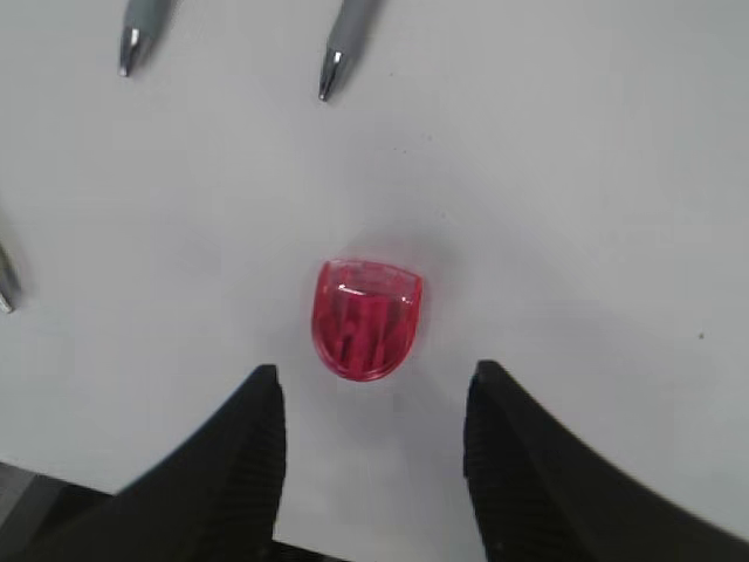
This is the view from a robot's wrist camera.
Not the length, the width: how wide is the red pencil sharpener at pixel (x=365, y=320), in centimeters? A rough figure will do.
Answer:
4 cm
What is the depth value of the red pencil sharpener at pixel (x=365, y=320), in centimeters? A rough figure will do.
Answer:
20 cm
